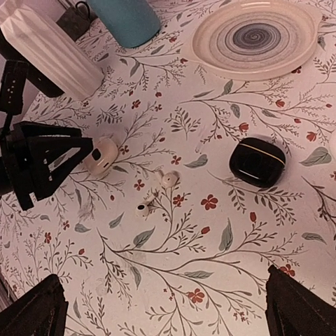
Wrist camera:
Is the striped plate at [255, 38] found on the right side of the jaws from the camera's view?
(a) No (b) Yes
b
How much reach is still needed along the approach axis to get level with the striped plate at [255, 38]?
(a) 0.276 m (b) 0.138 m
a
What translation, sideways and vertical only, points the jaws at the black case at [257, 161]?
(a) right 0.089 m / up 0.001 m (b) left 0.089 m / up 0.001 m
a
